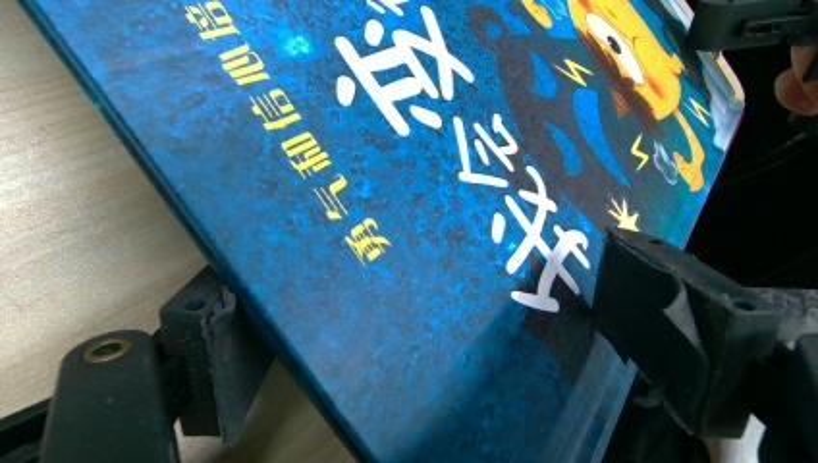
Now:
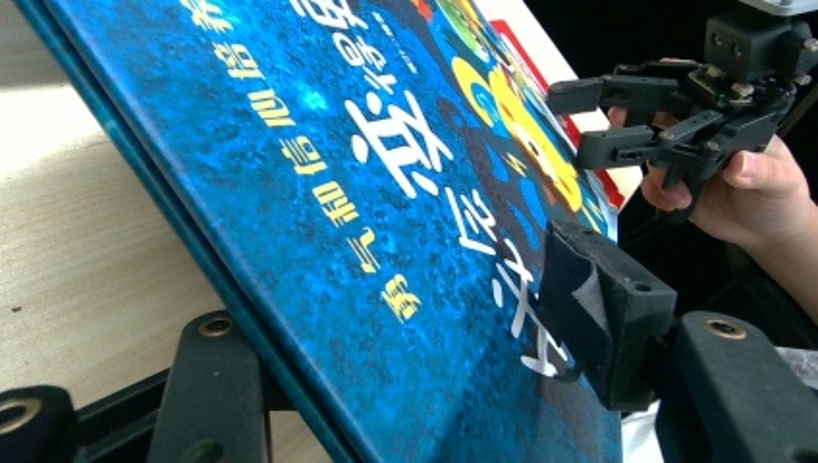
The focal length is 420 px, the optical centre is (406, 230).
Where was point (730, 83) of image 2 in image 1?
out of view
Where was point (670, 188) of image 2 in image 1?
[815, 80]
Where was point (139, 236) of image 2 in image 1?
hidden
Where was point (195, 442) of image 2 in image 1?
on the gripper
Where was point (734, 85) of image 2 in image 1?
out of view
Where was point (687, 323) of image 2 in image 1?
on the gripper
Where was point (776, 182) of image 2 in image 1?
out of view
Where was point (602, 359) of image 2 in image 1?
on the gripper
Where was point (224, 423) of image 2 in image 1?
on the gripper
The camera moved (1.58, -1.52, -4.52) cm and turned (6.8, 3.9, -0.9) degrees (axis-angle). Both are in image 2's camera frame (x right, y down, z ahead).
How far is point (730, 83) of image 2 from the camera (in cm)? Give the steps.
In image 1: out of view, so can't triangulate
Estimated depth ≈ 26.1 cm
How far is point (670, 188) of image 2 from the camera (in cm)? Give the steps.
In image 1: (815, 80)
Lens distortion: small
Corrected for the turn = (815, 80) rotated by (-6.8, -3.9, 0.9) degrees = (753, 147)
Parallax in x = 753 - 670 = 83 px
Pixels from centre = 753 - 406 = 347 px
Depth = (focal length × move right - pixels from centre × move ahead) / parallax = (420 × 1.58 - 347 × (-4.52)) / 83 = (663.6 - (-1568.44)) / 83 = 2232.04 / 83 = 26.9 cm
